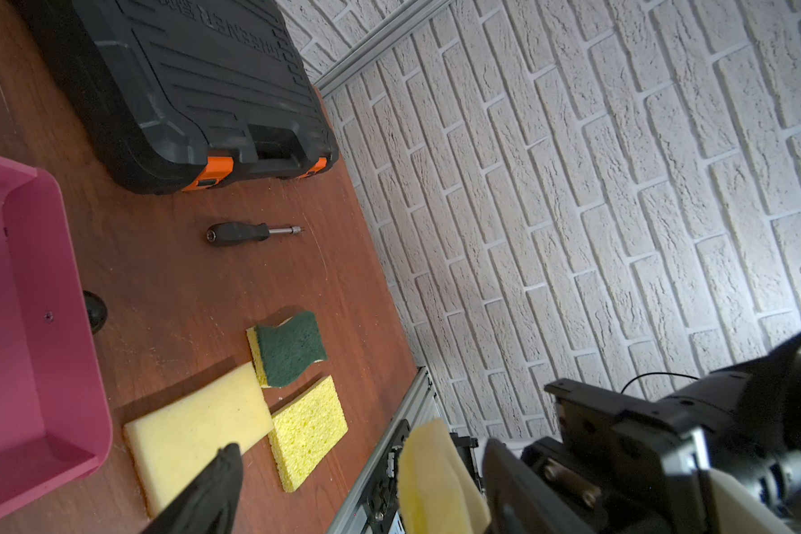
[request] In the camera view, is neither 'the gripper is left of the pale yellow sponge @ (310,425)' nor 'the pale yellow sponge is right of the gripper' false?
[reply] no
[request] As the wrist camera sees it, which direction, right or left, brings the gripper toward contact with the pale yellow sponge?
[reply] left
